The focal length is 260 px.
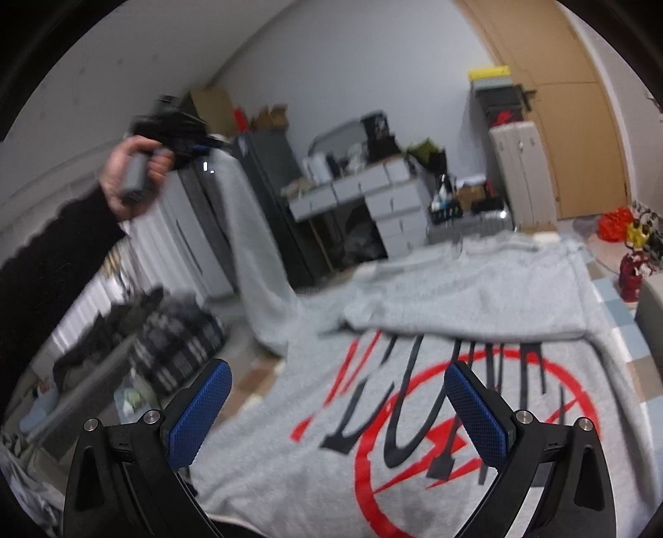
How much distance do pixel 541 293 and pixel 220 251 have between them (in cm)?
297.0

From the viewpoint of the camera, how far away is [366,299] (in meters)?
0.495

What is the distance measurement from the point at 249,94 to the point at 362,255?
1972 mm

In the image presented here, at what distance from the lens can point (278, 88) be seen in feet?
5.710

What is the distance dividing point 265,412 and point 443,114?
1908mm

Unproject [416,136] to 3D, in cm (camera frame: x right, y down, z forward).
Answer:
(55.2, -107.6, 155.1)

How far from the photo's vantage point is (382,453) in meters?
0.219

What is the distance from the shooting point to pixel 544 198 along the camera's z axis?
96.9 centimetres

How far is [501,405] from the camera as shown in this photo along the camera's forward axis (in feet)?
0.229

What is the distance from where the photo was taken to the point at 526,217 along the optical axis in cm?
107.7

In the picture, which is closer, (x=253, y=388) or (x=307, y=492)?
(x=307, y=492)

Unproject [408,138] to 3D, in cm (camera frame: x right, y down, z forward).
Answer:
(49.7, -107.3, 158.4)

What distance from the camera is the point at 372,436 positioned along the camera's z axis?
24.3cm

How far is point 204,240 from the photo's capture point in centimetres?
270.2

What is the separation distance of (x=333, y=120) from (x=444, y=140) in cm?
88.0

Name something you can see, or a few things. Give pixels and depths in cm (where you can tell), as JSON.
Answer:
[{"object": "dark fridge", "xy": [265, 199], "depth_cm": 186.3}, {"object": "suitcase", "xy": [518, 166], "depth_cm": 97.1}, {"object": "plaid pillow", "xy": [178, 348], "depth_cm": 40.9}, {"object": "sleeve", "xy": [253, 248]}, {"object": "grey sweatshirt", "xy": [414, 435], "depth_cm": 22.4}]

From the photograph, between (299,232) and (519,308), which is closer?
(519,308)
